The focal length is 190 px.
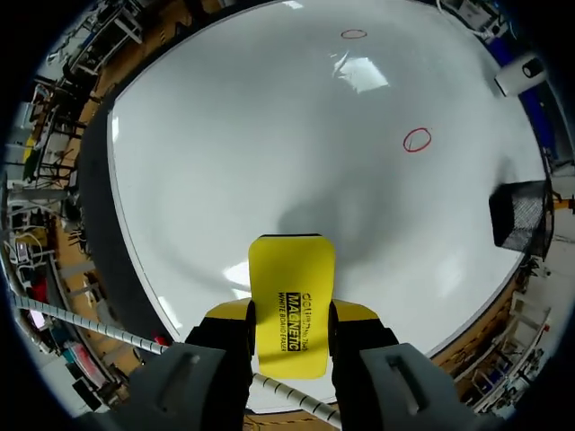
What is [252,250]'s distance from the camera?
96mm

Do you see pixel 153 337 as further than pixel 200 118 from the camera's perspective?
Yes

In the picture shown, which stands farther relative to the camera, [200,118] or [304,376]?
[200,118]

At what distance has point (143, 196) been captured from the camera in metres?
0.17

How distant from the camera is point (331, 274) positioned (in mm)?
94

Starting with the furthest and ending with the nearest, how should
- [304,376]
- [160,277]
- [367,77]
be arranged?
[160,277] > [367,77] > [304,376]

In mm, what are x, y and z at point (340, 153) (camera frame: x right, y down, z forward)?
(43, -59, 155)

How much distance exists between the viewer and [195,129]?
163 millimetres

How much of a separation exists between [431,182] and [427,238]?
56mm

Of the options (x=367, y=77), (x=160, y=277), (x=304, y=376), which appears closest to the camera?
(x=304, y=376)

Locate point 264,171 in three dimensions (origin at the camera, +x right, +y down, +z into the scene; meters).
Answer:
(-0.024, -0.042, 0.160)

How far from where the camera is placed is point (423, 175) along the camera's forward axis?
0.493 ft

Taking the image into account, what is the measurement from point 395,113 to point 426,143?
44 millimetres

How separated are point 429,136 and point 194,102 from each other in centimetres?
25.8

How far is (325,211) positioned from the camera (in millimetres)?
159

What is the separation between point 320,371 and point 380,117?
217 millimetres

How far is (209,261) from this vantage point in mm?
168

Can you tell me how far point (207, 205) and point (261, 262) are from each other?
0.333ft

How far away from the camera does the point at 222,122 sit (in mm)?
161

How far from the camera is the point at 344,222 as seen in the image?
15.8cm

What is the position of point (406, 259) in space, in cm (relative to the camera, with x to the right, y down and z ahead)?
(11.0, 3.9, 15.6)

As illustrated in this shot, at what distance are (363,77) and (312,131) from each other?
9.2 centimetres

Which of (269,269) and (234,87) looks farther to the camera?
(234,87)
